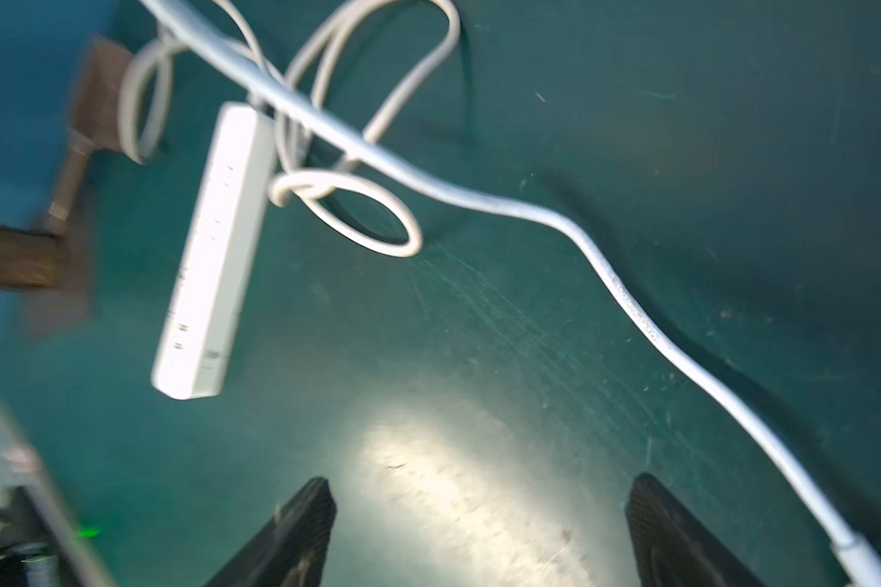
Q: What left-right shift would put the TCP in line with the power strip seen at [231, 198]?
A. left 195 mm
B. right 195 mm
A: A.
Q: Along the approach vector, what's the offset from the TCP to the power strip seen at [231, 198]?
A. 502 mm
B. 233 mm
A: B.
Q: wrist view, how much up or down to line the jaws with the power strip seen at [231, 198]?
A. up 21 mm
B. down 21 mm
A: A.
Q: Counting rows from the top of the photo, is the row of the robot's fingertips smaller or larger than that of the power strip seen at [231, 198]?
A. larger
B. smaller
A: A.
